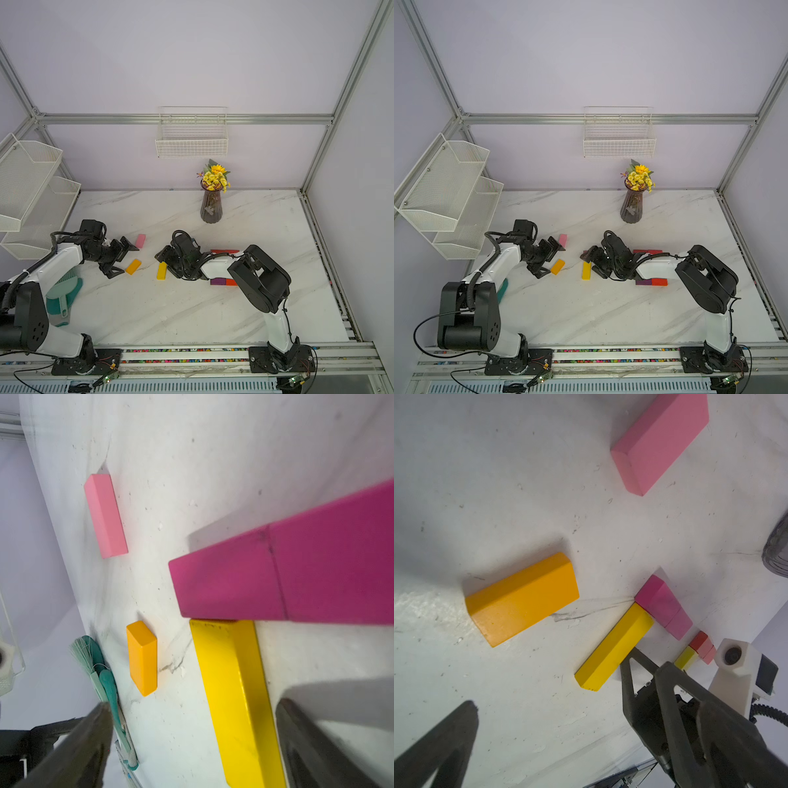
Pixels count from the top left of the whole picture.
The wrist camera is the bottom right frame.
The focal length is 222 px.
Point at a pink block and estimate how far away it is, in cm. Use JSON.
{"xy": [658, 438], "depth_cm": 12.0}
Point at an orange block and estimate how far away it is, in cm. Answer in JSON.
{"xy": [522, 597], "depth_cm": 12.1}
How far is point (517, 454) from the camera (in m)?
0.100
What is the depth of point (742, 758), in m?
0.069
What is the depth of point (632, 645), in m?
0.218
